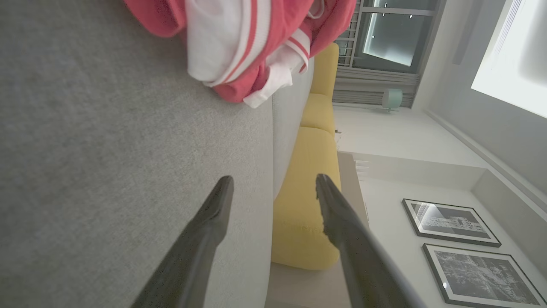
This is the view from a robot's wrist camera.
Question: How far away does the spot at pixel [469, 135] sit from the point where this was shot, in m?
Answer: 2.573 metres

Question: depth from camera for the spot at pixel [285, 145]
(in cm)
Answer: 81.5 centimetres

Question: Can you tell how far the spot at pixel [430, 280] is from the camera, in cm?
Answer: 127.3 centimetres

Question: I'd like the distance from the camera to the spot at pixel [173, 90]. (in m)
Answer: 0.130 metres

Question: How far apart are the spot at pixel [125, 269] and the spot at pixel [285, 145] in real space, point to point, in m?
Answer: 0.719 metres

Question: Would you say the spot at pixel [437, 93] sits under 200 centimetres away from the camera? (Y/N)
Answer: N

